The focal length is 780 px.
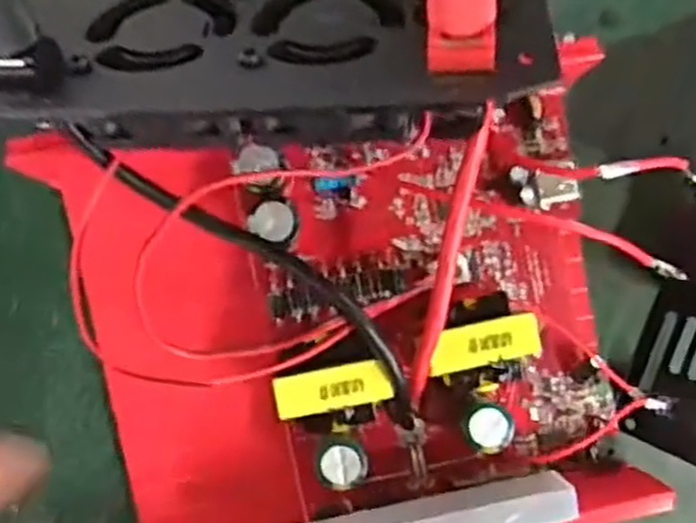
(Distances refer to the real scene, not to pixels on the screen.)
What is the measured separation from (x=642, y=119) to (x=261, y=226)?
0.145 meters

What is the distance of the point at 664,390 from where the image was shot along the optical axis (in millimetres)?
262

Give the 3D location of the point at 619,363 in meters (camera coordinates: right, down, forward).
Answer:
(0.098, 0.037, 0.274)

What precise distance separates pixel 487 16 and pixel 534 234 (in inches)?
4.10

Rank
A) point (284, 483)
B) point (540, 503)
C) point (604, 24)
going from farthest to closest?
point (604, 24) → point (284, 483) → point (540, 503)

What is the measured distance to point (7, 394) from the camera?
0.268m

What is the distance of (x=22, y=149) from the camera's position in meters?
0.221

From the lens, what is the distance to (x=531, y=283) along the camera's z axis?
25.8 centimetres

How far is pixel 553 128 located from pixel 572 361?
77 millimetres

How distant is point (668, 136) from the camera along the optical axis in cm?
27.7

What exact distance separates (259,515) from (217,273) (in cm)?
8.1

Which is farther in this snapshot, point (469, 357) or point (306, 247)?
point (306, 247)

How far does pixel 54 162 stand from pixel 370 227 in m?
0.096

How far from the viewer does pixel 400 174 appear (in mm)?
259

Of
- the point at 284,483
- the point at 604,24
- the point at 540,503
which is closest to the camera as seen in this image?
the point at 540,503

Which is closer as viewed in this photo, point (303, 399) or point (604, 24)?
point (303, 399)

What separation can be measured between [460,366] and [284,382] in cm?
5.2

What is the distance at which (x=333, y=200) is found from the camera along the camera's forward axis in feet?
0.847

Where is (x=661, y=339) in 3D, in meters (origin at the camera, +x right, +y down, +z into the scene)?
(0.111, 0.028, 0.268)

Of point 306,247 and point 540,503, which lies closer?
point 540,503

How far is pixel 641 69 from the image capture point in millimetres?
282

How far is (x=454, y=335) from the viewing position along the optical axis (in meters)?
0.228

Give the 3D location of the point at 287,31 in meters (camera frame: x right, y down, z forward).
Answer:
(-0.014, -0.054, 0.196)
